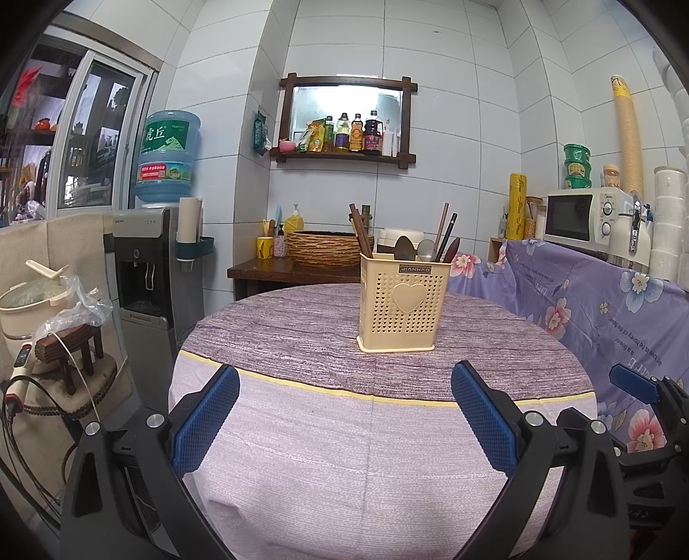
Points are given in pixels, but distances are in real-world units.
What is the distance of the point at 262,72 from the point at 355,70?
1.831 ft

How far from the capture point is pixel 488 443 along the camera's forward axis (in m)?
0.067

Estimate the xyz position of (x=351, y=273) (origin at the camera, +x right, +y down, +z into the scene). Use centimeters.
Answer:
(2.4, -6.0, 100.8)

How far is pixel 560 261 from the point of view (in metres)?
0.740

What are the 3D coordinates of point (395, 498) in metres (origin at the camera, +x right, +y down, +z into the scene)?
(0.042, 0.174, 0.166)

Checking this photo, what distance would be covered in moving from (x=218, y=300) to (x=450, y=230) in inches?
40.13

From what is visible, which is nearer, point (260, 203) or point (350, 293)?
point (350, 293)

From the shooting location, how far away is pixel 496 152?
121.4 cm

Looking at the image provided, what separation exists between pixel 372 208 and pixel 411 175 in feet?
0.916

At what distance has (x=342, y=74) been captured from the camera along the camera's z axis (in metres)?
1.158

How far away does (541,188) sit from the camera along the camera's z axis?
3.426ft

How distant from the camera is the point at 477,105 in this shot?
1.145 metres

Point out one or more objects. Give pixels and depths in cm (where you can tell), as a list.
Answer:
- round table (302, 430): 24.4 cm
- cream perforated utensil holder (404, 302): 40.4 cm
- woven basket (323, 247): 98.8 cm
- microwave (581, 215)
- water dispenser (151, 267)
- rice cooker (30, 302)

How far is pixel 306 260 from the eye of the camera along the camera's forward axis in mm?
1036

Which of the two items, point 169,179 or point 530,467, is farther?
point 169,179

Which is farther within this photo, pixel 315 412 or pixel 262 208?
pixel 262 208

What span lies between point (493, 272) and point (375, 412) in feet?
2.919

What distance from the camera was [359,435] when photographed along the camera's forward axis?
0.243m
